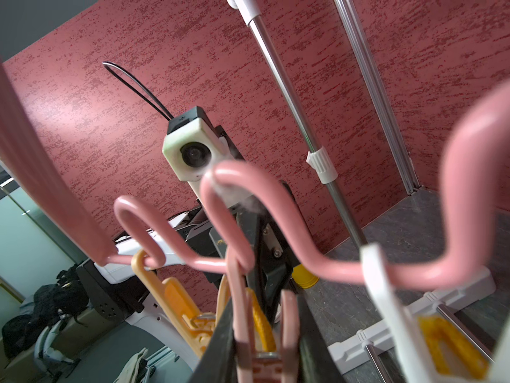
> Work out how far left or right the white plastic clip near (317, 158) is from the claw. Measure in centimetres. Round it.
7 right
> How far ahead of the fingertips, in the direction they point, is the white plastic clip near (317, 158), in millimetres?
244
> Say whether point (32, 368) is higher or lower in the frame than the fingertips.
lower
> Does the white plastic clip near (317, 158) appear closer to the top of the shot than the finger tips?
yes
